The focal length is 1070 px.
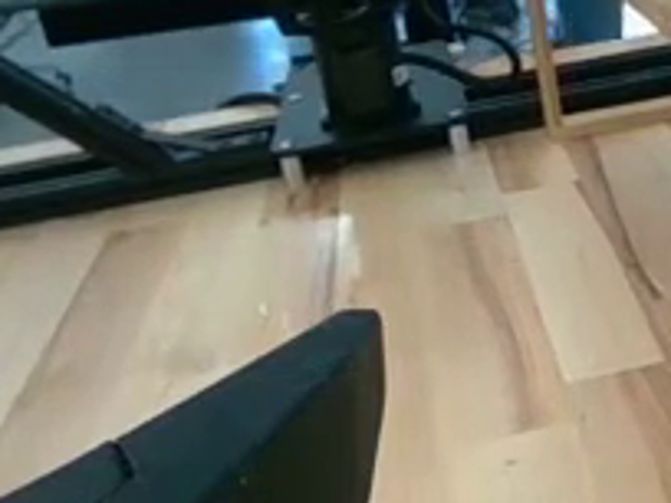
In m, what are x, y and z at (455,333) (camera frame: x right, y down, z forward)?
(0.055, 0.036, 0.476)

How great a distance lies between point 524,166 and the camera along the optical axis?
0.635m

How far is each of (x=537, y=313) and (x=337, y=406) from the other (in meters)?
0.390

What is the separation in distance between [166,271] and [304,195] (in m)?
0.101

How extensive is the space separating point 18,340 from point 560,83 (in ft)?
1.195

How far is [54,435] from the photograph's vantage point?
1.581ft

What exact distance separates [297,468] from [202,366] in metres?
0.425

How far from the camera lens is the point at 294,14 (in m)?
0.684

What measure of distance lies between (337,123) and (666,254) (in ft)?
0.903

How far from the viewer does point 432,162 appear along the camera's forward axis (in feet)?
2.212

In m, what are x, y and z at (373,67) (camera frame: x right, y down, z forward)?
(0.026, -0.118, 0.687)

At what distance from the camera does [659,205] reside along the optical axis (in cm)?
53.9

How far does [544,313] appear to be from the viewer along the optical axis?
1.547 feet

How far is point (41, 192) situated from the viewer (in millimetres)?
726

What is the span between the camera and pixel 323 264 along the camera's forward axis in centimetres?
57.4

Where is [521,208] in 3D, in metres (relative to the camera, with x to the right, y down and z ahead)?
(0.103, -0.023, 0.581)

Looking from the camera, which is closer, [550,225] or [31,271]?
[550,225]

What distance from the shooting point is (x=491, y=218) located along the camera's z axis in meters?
0.576

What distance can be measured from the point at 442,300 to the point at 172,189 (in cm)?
26.9
